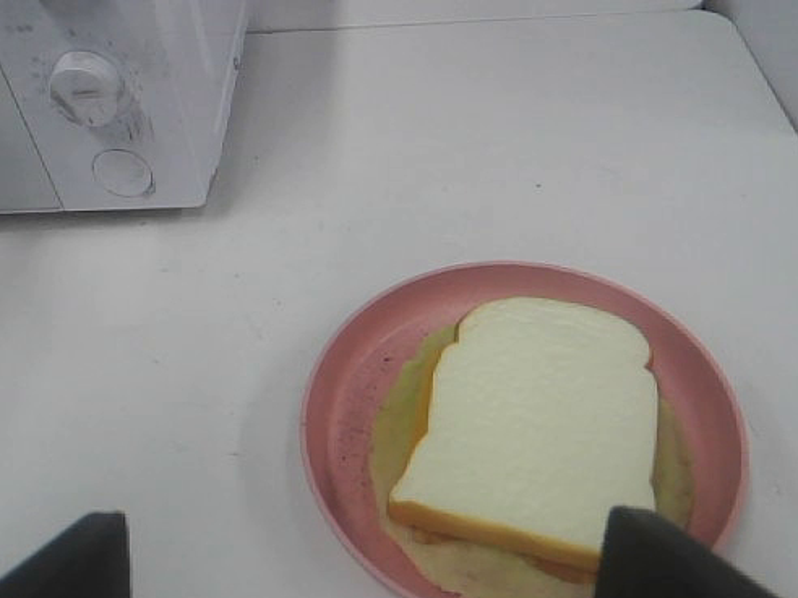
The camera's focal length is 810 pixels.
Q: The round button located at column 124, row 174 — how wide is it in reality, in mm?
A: 36
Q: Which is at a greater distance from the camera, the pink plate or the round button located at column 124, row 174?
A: round button
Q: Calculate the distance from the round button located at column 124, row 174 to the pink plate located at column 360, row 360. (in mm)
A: 198
